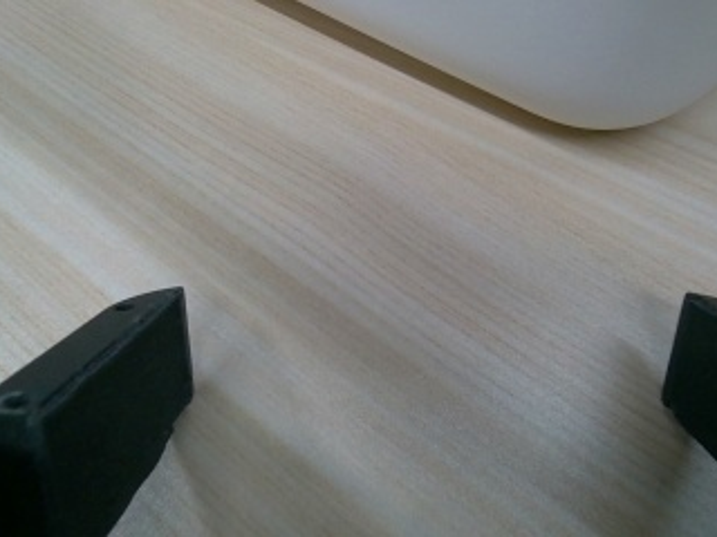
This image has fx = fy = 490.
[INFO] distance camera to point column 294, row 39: 14.2 centimeters
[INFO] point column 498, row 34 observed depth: 11.1 centimeters
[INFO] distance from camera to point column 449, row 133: 12.5 centimeters
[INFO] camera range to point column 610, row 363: 9.8 centimeters
